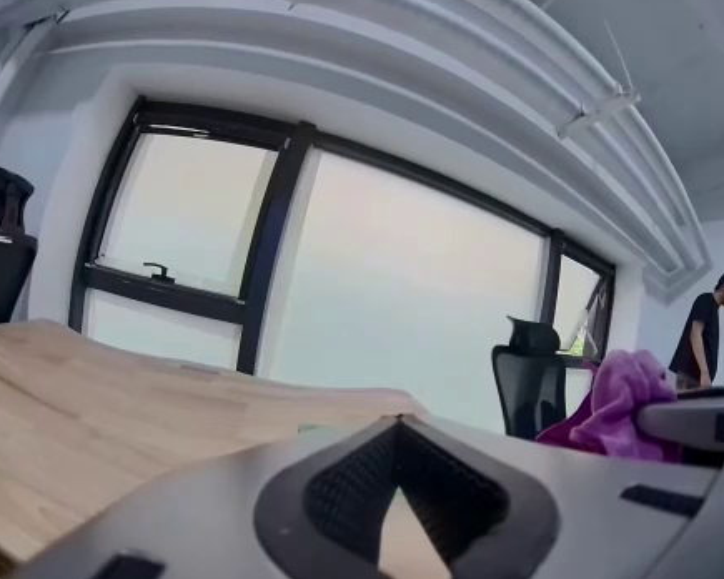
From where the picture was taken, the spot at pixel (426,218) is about 47 in away.
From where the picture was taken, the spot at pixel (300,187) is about 42 in away.
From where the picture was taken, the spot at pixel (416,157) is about 41 in away.
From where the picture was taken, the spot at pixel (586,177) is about 37 in away.
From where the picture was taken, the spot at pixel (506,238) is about 51 in away.
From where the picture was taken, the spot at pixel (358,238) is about 45 in away.
